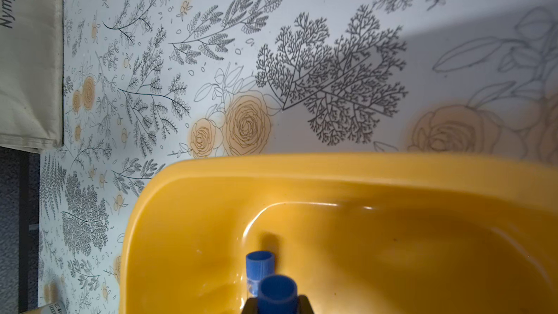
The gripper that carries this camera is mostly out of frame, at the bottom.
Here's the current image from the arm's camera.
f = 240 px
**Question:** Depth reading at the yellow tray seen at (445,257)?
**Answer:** 9 cm

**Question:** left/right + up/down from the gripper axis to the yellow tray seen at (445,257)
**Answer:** right by 6 cm / up by 2 cm

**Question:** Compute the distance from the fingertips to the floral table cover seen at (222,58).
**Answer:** 15 cm

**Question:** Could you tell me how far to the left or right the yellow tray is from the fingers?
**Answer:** right by 6 cm

